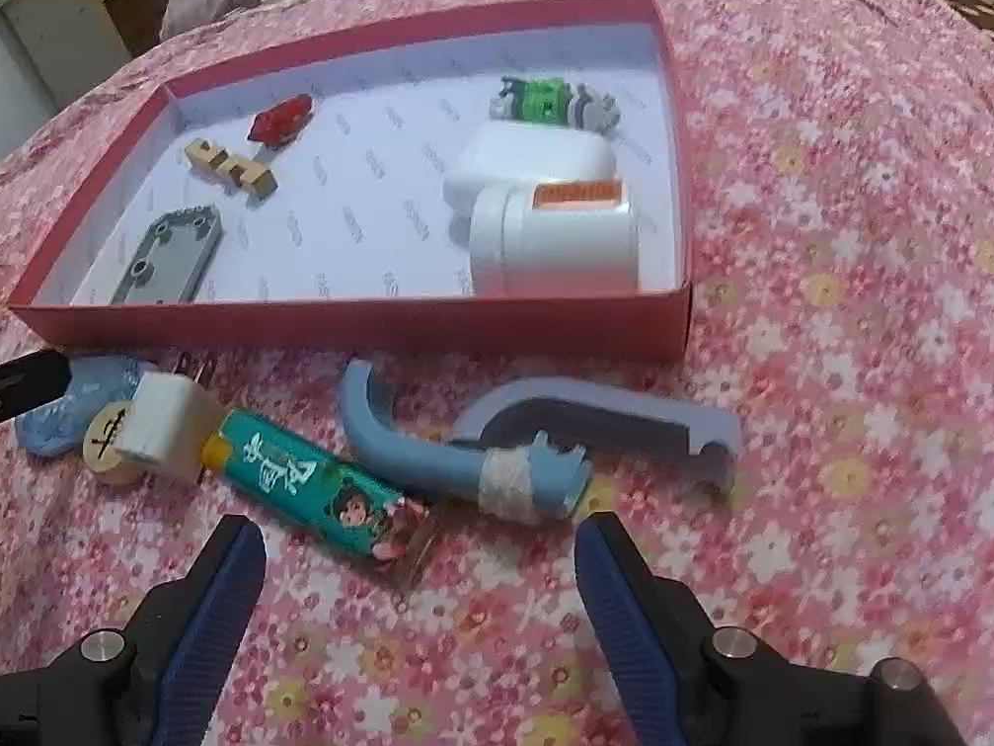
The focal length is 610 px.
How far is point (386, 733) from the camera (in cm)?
13.2
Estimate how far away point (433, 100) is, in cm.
26.2
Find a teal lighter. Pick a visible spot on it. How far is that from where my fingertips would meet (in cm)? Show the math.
Where the fingertips would meet: pixel (427, 534), depth ≈ 12.9 cm
Teal lighter: pixel (358, 513), depth ≈ 15.7 cm
Ahead = object depth − fingertip depth = 15.7 − 12.9 = 2.8 cm
Right of the fingertips ≈ -1.8 cm
Down from the fingertips ≈ 0.2 cm
Distance = √(ahead² + right² + down²) = √(2.8² + (-1.8)² + 0.2²) = 3.3 cm
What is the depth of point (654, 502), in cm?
14.3
